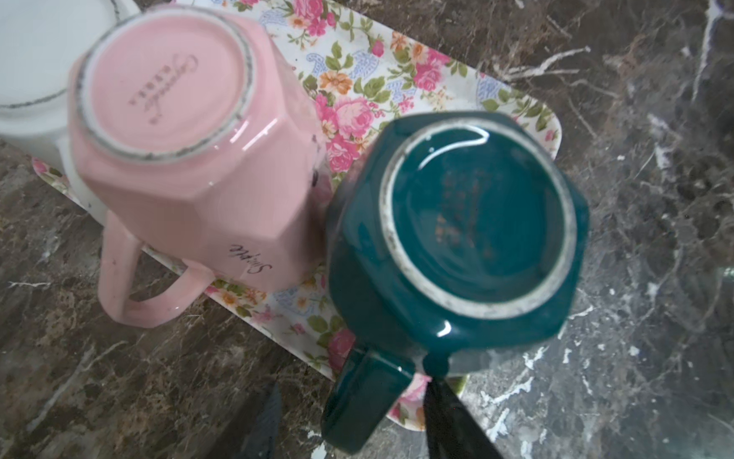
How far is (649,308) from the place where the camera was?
18.7 centimetres

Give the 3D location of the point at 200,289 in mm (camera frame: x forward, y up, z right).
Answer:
(157, -32, -96)

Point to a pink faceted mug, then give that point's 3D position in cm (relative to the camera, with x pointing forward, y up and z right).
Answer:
(179,153), at (6.8, 1.8, -4.7)

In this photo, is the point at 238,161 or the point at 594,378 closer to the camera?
the point at 238,161

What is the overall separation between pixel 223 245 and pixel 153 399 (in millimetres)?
128

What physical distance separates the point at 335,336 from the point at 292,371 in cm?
3.1

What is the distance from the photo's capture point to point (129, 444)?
14.5 centimetres

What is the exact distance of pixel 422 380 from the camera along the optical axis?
16.1cm

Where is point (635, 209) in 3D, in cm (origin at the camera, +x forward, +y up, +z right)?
(20.5, 1.3, 18.5)

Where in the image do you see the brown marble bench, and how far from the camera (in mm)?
[650, 197], 209 mm

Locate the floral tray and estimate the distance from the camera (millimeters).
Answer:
(357, 79), 216 millimeters

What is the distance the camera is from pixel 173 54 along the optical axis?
0.253 feet

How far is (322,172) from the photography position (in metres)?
0.114

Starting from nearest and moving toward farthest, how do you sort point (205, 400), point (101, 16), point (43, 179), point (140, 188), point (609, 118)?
point (140, 188) < point (101, 16) < point (205, 400) < point (43, 179) < point (609, 118)

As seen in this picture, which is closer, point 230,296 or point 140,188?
point 140,188

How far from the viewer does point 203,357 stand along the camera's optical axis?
6.28 inches

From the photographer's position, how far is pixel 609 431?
0.166 meters

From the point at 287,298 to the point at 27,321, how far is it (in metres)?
0.156

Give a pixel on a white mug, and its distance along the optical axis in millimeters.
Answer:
(17, 53), 109 millimeters

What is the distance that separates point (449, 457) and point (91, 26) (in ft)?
0.649

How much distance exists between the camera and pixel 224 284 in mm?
164

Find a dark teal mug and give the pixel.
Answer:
(467, 223)
